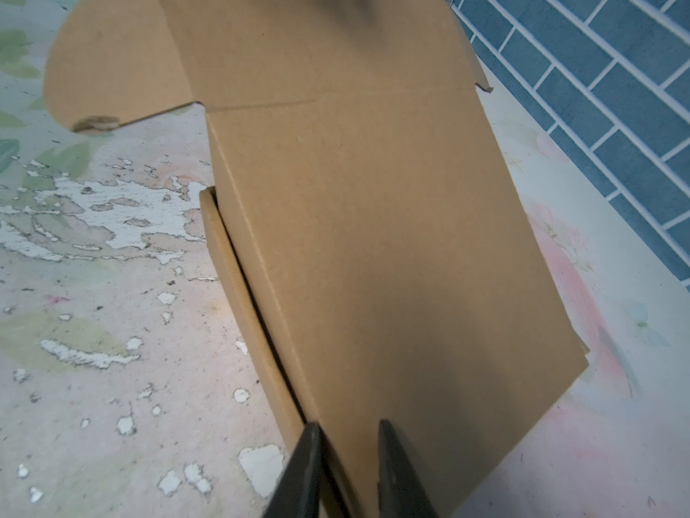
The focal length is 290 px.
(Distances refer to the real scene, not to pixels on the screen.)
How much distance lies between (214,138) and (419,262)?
0.087 m

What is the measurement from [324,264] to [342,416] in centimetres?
4.6

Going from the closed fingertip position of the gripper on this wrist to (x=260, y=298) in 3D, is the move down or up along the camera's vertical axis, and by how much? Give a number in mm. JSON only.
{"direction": "up", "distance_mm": 41}

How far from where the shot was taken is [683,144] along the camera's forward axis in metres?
0.334

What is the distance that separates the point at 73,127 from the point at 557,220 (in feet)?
1.261

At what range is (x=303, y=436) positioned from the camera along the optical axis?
85 mm

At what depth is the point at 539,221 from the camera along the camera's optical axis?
11.95 inches

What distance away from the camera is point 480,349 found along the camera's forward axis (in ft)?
0.415

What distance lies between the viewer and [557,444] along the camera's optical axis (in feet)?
0.599

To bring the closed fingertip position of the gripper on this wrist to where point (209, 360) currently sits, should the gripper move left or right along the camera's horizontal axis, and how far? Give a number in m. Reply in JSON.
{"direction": "left", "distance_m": 0.068}

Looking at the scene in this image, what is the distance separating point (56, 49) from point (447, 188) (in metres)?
0.157

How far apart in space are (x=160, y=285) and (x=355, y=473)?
13.6 cm

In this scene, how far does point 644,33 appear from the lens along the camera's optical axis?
13.74 inches

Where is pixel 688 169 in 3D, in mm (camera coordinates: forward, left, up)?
(334, -387, 95)

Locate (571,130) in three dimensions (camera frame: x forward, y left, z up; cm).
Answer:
(42.5, -32.3, 17.2)

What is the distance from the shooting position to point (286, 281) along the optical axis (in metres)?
0.093

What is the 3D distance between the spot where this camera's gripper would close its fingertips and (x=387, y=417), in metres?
0.016

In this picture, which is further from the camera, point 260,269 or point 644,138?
point 644,138

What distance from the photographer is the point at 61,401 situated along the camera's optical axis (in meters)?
0.123

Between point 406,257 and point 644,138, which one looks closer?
point 406,257

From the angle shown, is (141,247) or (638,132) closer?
(141,247)

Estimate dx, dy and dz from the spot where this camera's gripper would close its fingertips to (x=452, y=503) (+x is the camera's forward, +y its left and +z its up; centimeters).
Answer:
(0.8, -3.9, -2.7)

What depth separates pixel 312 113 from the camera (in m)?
0.111

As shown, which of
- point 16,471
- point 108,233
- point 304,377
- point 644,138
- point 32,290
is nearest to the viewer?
point 304,377

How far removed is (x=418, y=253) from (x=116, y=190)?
0.605 ft

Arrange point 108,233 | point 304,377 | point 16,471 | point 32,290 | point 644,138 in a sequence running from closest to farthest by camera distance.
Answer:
1. point 304,377
2. point 16,471
3. point 32,290
4. point 108,233
5. point 644,138

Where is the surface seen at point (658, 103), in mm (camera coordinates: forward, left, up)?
(347, -364, 169)
